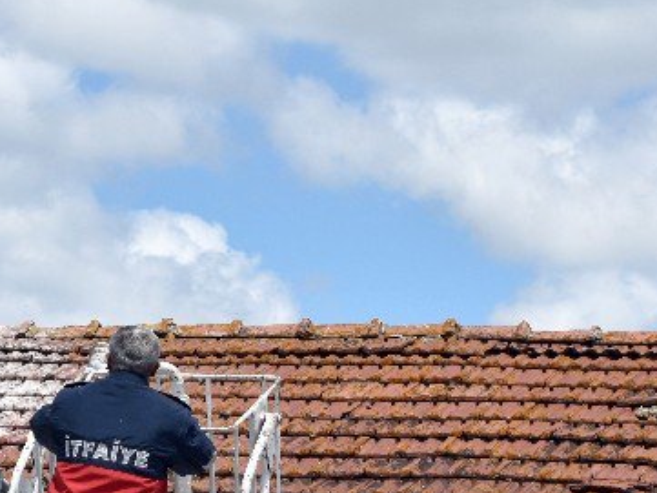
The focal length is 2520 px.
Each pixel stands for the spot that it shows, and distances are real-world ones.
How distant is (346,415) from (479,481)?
1.24 metres

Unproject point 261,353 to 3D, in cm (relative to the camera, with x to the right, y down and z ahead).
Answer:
(-40, 63, 1493)

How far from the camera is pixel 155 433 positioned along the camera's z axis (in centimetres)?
831

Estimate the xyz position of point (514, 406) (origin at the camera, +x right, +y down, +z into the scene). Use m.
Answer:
(1.00, 0.87, 13.84)

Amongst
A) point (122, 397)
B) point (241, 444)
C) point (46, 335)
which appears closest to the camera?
point (122, 397)

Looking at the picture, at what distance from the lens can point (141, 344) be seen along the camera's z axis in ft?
27.8

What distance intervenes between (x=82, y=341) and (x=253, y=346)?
1.17m

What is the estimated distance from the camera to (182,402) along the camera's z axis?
8.55m

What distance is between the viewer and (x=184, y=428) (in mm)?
8337

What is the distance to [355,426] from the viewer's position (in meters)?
13.7

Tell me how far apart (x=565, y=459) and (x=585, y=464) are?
112mm

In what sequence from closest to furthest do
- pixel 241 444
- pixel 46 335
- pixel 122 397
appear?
pixel 122 397
pixel 241 444
pixel 46 335

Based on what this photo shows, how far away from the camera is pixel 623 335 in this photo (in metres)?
14.7

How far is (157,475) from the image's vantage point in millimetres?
8371

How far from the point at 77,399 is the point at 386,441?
5219 millimetres

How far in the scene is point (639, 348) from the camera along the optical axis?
14.5 meters

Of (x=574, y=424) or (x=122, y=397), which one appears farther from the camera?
(x=574, y=424)

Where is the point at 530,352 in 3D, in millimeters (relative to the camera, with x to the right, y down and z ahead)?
(1157, 606, 14662)

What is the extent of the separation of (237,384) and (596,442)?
7.17 feet

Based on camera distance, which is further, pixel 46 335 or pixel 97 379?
pixel 46 335

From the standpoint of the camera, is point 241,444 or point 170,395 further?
point 241,444

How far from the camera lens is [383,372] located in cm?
1452

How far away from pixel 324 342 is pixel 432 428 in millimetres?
1576
